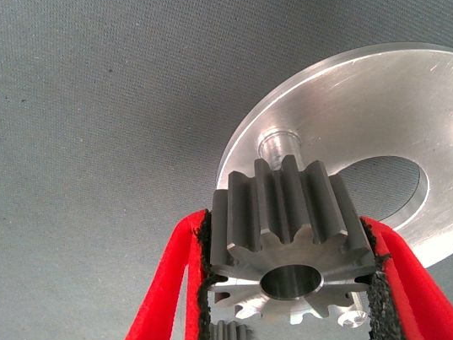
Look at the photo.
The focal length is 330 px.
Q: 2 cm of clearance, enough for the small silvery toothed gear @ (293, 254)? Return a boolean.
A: False
